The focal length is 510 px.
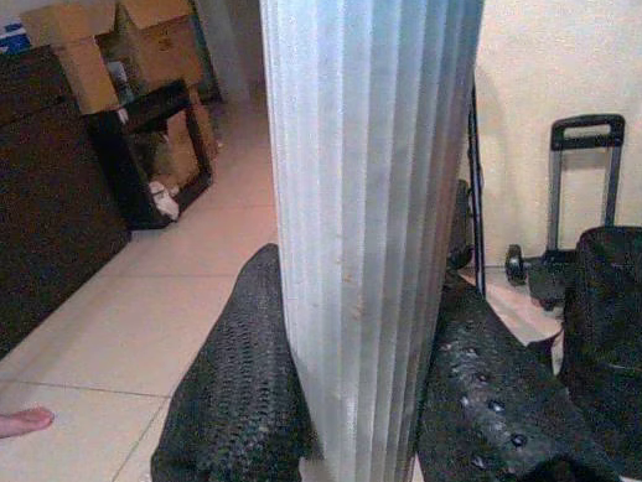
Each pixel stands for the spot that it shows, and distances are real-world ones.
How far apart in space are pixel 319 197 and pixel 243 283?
34 millimetres

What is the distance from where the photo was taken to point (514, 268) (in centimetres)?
125.3

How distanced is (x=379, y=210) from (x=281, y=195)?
0.042 ft

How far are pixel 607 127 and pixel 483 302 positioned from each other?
1184 mm

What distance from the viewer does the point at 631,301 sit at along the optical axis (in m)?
0.89

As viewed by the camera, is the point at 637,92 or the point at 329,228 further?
the point at 637,92

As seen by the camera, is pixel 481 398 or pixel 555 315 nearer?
pixel 481 398

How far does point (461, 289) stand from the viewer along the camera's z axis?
3.26 inches

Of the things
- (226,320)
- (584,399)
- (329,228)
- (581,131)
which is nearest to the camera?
(329,228)

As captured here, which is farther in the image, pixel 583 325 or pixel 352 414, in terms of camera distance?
pixel 583 325

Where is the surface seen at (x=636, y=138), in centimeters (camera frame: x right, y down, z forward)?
(67.9, -22.2, 109.6)

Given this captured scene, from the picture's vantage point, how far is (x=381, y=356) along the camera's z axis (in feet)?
0.21

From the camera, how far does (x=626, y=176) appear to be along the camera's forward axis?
3.741ft

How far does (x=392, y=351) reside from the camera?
6.3cm

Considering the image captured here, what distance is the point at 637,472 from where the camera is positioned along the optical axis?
0.86 metres

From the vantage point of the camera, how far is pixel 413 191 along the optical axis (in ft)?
0.18

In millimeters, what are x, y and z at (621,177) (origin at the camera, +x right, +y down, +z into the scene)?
(677, -143, 1147)

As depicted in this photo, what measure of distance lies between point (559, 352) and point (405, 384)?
1.12 m

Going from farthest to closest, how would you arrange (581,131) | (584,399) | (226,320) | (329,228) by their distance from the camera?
1. (581,131)
2. (584,399)
3. (226,320)
4. (329,228)

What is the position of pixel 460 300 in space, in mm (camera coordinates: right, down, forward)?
(22, 9, 79)

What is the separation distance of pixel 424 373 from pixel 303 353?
0.057 ft

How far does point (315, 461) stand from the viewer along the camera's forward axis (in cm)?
7.8
